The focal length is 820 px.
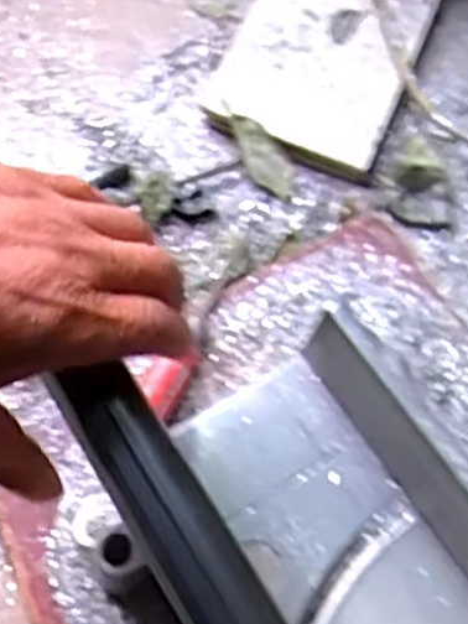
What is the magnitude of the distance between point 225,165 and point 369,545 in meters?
0.294

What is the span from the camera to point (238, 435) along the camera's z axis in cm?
42.9

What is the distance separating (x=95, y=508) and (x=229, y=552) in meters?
0.136

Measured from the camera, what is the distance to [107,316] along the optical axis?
0.303 m

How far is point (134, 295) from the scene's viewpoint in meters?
0.322

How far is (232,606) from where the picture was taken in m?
0.352

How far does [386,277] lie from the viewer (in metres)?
0.557

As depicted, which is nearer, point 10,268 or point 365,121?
point 10,268

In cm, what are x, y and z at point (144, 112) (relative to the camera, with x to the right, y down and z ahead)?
(-6.8, -15.2, 61.3)

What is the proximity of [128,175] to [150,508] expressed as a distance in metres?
0.312

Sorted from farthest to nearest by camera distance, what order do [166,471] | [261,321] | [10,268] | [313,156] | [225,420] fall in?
[313,156], [261,321], [225,420], [166,471], [10,268]

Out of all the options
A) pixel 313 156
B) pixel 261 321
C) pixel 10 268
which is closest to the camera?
pixel 10 268

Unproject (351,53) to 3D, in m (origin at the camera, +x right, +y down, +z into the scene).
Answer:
(0.090, -0.199, 0.625)

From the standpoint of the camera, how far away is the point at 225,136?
0.597 m

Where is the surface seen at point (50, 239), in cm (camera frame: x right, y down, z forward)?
(-6.7, -2.6, 29.5)

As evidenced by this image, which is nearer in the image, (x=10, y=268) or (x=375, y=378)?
(x=10, y=268)

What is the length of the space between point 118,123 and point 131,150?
0.087 feet

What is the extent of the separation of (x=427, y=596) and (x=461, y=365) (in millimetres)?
169

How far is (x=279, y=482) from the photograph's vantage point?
42.0 cm

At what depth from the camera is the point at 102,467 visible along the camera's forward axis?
0.327m

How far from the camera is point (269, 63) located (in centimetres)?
61.1

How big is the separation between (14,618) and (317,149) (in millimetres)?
365
